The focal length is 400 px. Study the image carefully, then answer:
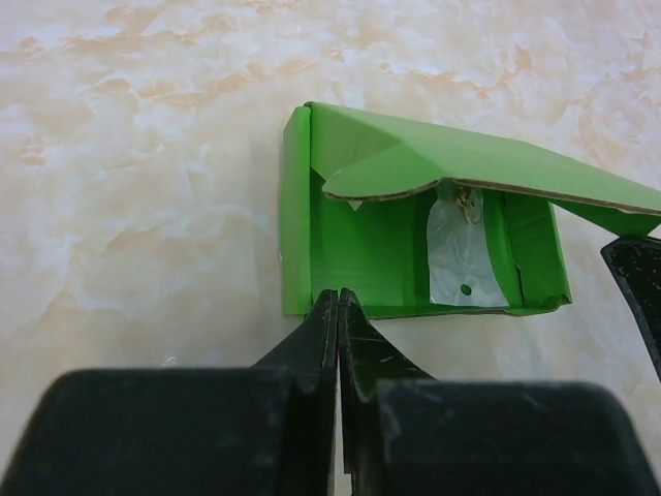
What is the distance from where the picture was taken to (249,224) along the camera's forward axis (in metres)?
0.17

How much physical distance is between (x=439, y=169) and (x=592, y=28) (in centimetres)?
29.9

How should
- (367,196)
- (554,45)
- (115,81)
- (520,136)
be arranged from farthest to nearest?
(554,45), (520,136), (115,81), (367,196)

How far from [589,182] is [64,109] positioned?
195mm

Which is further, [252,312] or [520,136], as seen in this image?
[520,136]

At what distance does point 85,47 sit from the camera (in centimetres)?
17.2

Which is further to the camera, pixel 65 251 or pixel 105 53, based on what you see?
pixel 105 53

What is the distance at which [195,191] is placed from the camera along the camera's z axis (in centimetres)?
16.9

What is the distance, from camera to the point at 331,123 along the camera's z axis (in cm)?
14.7

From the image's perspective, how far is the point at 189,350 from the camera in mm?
151

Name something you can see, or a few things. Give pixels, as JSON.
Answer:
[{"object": "clear window", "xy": [460, 259]}]

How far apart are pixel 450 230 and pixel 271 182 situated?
0.09m

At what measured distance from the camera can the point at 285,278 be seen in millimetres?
160

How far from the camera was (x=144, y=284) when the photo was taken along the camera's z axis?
15.3cm

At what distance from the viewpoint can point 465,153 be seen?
115mm

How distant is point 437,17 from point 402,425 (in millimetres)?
276

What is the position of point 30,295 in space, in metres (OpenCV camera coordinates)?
(-0.107, 0.016, 0.140)

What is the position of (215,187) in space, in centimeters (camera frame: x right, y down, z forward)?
(-5.2, -2.6, 17.3)
